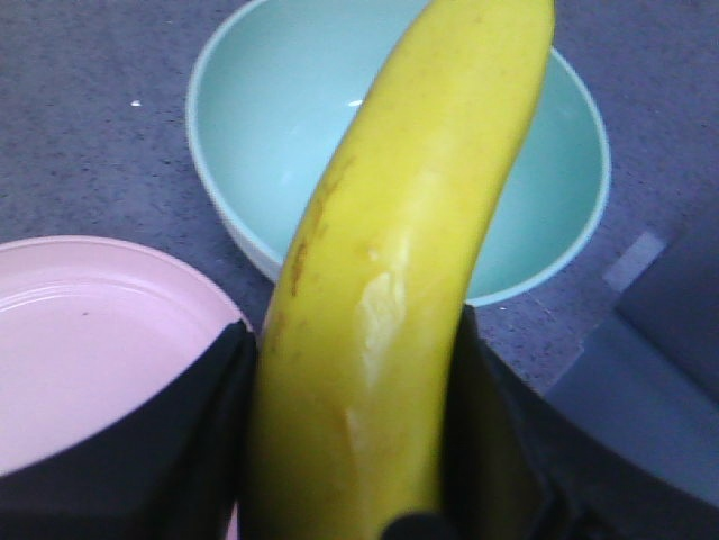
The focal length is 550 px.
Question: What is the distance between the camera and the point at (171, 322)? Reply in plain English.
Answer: Looking through the camera, the point at (171, 322) is about 27.6 cm away.

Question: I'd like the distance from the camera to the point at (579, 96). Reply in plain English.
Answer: The depth at the point at (579, 96) is 28.0 cm.

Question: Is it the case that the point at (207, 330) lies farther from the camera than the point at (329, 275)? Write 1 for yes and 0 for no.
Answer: 1

